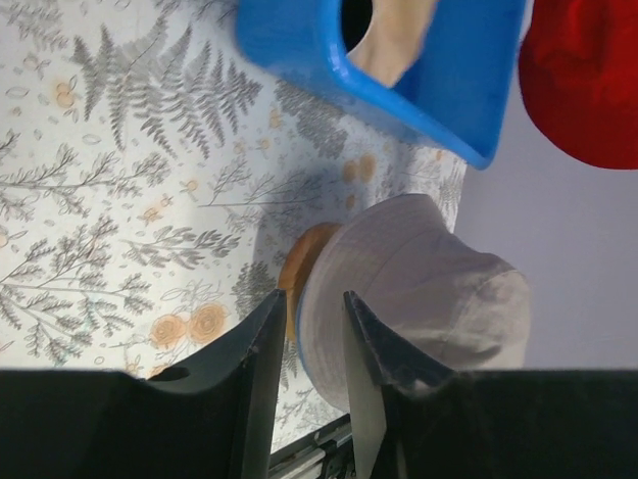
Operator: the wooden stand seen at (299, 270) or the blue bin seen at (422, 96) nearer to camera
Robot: the wooden stand
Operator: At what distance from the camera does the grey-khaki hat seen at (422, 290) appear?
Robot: about 0.324 m
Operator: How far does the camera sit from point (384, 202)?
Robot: about 0.384 m
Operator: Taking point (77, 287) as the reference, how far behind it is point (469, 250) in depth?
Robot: about 0.078 m
